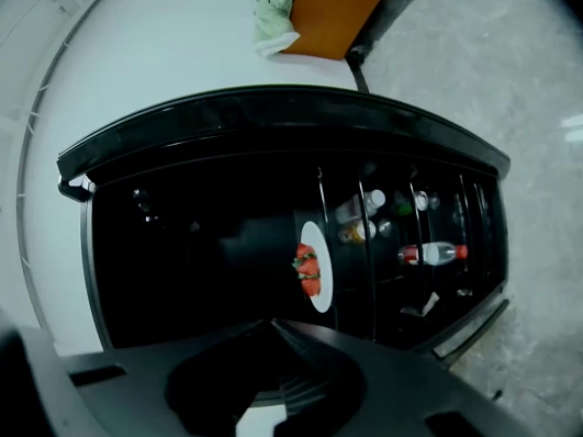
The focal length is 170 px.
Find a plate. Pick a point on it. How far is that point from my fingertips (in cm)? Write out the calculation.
Where the fingertips would meet: at (263, 312), depth ~ 10.7 cm
Plate: at (312, 236), depth ~ 28.7 cm
Forward = object depth - fingertip depth = 28.7 - 10.7 = 18.0 cm
Right of the fingertips ~ 7.6 cm
Down from the fingertips ~ -4.8 cm
Total distance = sqrt(forward**2 + right**2 + down**2) = sqrt(18.0**2 + 7.6**2 + (-4.8)**2) = 20.1 cm
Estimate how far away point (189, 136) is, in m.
0.155
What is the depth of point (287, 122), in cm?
15.8
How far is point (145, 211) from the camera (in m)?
0.232
